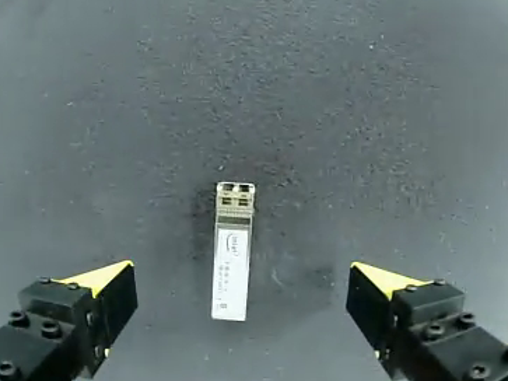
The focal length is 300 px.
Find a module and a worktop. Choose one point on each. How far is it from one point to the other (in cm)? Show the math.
Module: at (231, 251), depth ≈ 10.6 cm
Worktop: at (339, 69), depth ≈ 11.7 cm
Offset in the image plane ≈ 8.6 cm
Depth offset = 11.7 - 10.6 = 1.1 cm
Straight-line distance = √(offset in the image plane² + depth offset²) = √(8.6² + 1.1²) = 8.7 cm
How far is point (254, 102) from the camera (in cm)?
11.7
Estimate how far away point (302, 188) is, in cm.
11.3
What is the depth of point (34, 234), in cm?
11.7
